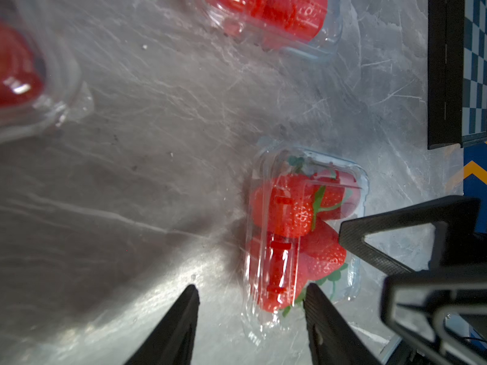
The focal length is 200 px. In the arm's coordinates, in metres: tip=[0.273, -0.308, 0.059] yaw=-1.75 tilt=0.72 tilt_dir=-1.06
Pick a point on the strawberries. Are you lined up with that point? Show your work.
Strawberries: at (293, 208)
Spot straight below the gripper: (217, 262)
Error right in the image: about 0.036 m
Error up in the image: about 0.033 m
Image right, in the arm's axes = (cos(yaw), sin(yaw)) = (cos(-1.75), sin(-1.75)) = (-0.178, -0.984)
Image up, in the arm's axes = (-sin(yaw), cos(yaw)) = (0.984, -0.178)
Move = error right * image right + error up * image up = 0.036 * (-0.178, -0.984) + 0.033 * (0.984, -0.178) = (0.026, -0.041) m
New position = tip + move = (0.273, -0.308) + (0.026, -0.041) = (0.299, -0.349) m
Length of the move = sqrt(0.026^2 + (-0.041)^2) = 0.049 m
Lined up (within 0.02 m)? 0.049 >= 0.02, so no
